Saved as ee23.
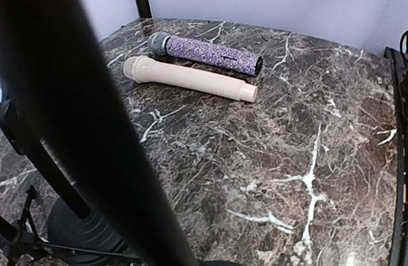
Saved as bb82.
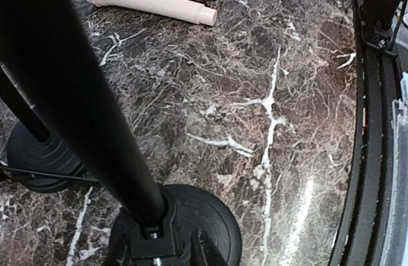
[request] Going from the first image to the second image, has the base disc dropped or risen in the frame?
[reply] risen
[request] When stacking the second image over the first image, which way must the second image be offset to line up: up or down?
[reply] down
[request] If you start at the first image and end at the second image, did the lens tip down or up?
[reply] down
